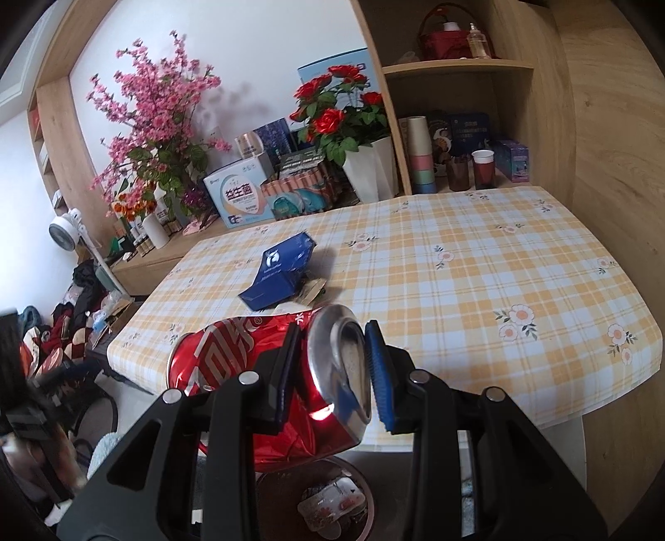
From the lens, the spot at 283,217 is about 81.5 centimetres away.
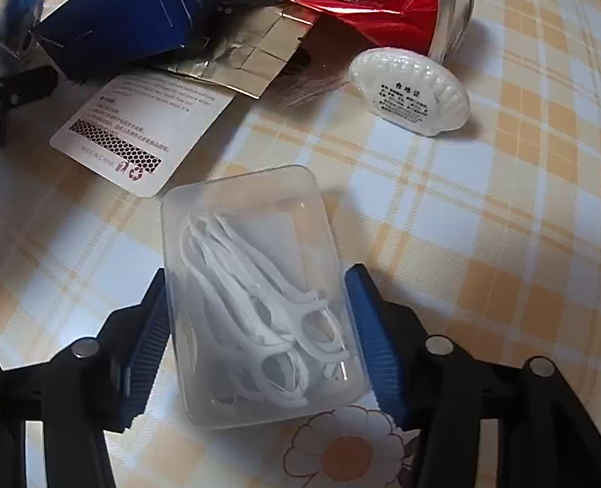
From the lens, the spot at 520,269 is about 13.0 centimetres away.
